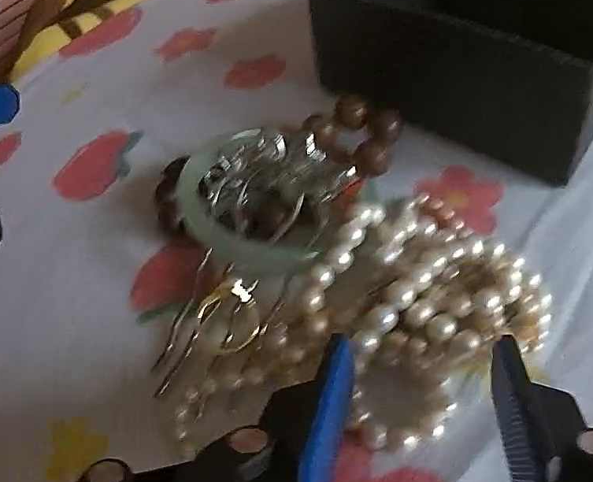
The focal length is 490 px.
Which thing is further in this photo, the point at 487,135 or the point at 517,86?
the point at 487,135

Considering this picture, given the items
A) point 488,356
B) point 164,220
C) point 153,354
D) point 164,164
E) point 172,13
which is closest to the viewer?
point 488,356

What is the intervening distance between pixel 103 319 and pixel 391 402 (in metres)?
0.11

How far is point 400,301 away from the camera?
0.13 metres

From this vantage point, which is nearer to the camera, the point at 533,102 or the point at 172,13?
the point at 533,102

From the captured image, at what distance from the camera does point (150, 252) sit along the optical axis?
0.18 m

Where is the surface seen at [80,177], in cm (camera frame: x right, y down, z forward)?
(-11.1, -3.0, 22.7)

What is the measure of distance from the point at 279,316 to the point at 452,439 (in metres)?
0.06

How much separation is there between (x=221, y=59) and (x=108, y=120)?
0.07 m

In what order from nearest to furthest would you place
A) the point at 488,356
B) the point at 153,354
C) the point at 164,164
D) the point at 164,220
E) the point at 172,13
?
the point at 488,356, the point at 153,354, the point at 164,220, the point at 164,164, the point at 172,13

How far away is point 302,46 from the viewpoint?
26.6cm

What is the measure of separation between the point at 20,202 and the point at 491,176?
23.0 cm

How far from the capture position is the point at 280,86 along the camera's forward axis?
0.24m

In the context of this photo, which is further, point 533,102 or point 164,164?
point 164,164

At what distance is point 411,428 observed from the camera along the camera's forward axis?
123 millimetres

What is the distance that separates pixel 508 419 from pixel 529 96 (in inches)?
4.39

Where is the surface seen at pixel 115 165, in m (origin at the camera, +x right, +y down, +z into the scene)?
(-0.091, -0.035, 0.227)

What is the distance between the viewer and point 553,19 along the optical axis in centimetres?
21.9

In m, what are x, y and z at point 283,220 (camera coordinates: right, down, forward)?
(-0.004, -0.006, 0.153)

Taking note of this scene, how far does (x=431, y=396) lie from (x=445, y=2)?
0.23 meters

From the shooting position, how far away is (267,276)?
0.15 meters

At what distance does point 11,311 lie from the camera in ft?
0.60

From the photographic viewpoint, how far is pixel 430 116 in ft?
0.62
